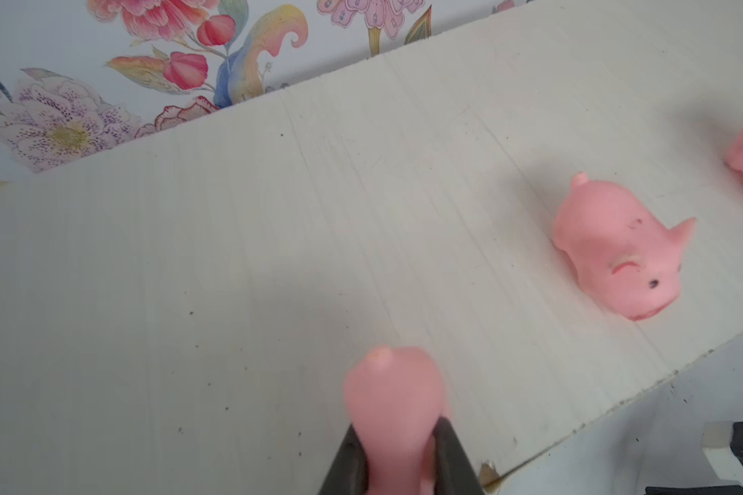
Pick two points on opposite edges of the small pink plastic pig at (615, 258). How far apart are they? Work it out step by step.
Actual size: about 3.4 cm
Opposite edges: (597, 299), (640, 203)
Apparent size = sqrt((640 - 597)^2 + (299 - 203)^2) = 105 px
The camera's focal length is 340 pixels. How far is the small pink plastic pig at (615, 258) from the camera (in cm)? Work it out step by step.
Distance from the camera = focal length * actual size / apparent size = 340 * 3.4 / 105 = 11.0 cm
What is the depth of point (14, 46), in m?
0.293
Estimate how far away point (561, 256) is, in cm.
13.7
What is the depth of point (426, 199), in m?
0.154
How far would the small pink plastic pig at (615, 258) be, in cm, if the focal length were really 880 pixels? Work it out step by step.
Distance from the camera = focal length * actual size / apparent size = 880 * 3.4 / 105 = 28.5 cm
